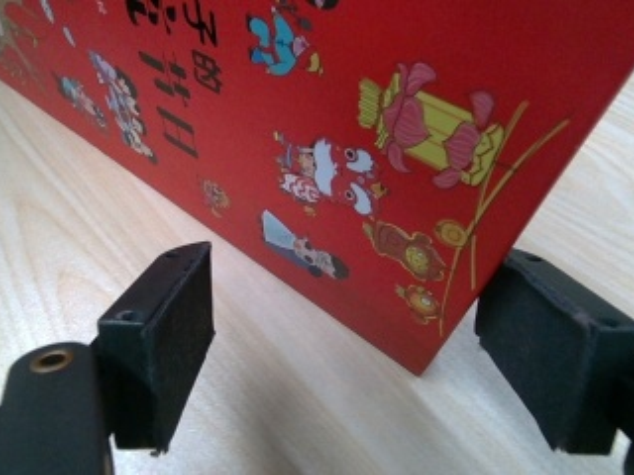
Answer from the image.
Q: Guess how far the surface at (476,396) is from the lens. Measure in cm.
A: 12.3 centimeters
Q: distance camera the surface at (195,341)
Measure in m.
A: 0.085 meters
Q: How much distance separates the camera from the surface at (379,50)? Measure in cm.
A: 5.9 centimeters
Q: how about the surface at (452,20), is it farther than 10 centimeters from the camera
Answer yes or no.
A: No
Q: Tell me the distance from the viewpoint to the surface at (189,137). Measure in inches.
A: 4.2 inches
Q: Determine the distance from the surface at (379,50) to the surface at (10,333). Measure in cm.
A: 13.6 centimeters
